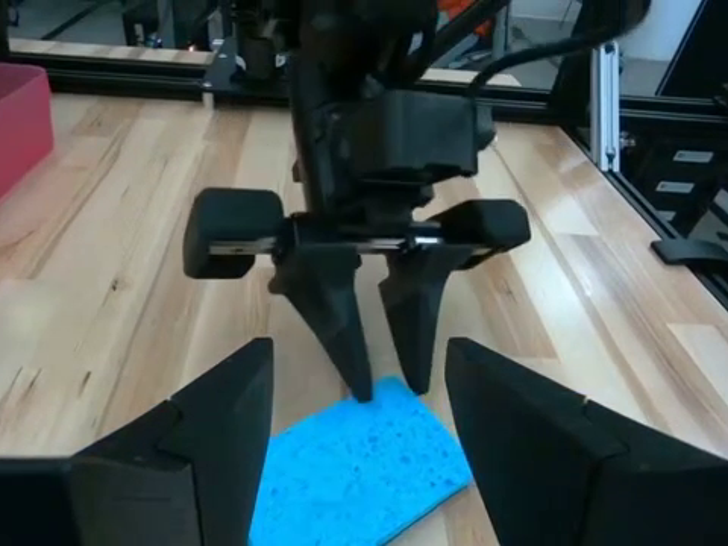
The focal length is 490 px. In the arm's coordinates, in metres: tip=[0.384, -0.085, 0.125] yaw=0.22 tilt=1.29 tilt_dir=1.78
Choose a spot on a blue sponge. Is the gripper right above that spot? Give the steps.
Blue sponge: pixel (367, 463)
Spot straight below the gripper: below the image
Offset right in the image ≈ 0.015 m
Offset up in the image ≈ 0.054 m
Image right, in the arm's axes = (cos(yaw), sin(yaw)) = (cos(0.22), sin(0.22)) = (0.976, 0.218)
Image up, in the arm's axes = (-sin(yaw), cos(yaw)) = (-0.218, 0.976)
Move = offset right * image right + offset up * image up = 0.015 * (0.976, 0.218) + 0.054 * (-0.218, 0.976) = (0.003, 0.056) m
Target = tip + move = (0.384, -0.085) + (0.003, 0.056) = (0.387, -0.029) m
Distance to move = sqrt(0.003^2 + 0.056^2) = 0.056 m
Lined up (within 0.02 m)? 0.056 >= 0.02, so no
